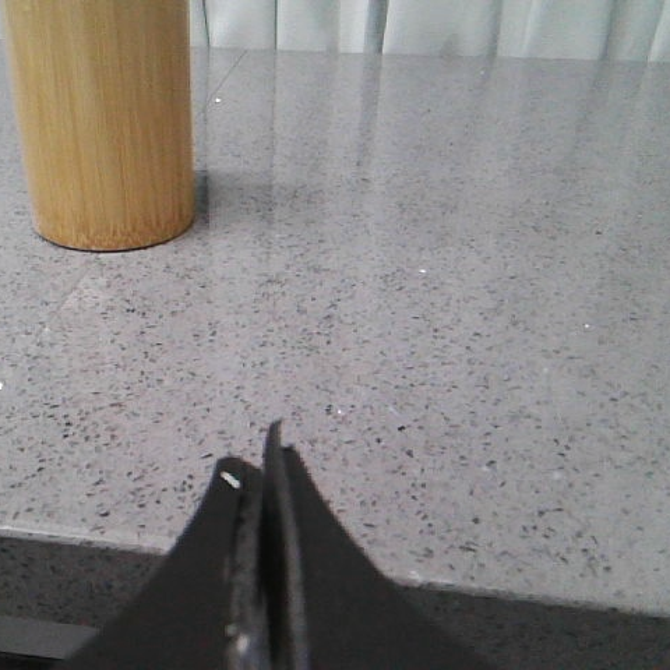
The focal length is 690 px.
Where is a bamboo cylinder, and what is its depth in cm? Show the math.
Pixel: (98, 66)
Edges: (18, 126), (190, 120)
Size in the image = √((190 - 18)² + (126 - 120)²) = 172 px
True size ≈ 7.6 cm
Depth = focal length × true size / size in the image = 690 × 7.6 / 172 = 30.5 cm
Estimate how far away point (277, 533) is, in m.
0.088
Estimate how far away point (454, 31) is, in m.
0.689
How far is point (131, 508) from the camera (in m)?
0.190
